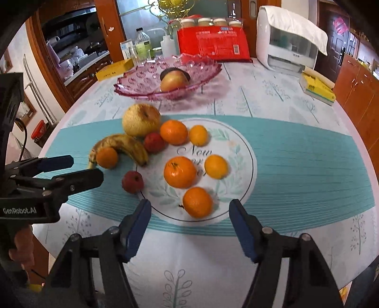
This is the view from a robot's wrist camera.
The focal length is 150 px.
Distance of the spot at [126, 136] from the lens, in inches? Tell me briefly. The spot at [126, 136] appears at a camera distance of 9.4 in.
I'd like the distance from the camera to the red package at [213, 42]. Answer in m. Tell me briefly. The camera sees the red package at [213, 42] at a depth of 0.399 m.
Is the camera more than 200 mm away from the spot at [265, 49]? yes
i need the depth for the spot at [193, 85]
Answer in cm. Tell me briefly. The z-distance from the camera to the spot at [193, 85] is 24.1 cm.
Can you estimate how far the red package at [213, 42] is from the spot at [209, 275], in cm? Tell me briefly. As the crow flies, the spot at [209, 275] to the red package at [213, 42] is 64.8 cm.
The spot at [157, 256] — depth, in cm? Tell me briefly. The distance between the lens and the spot at [157, 256] is 15.8 cm.
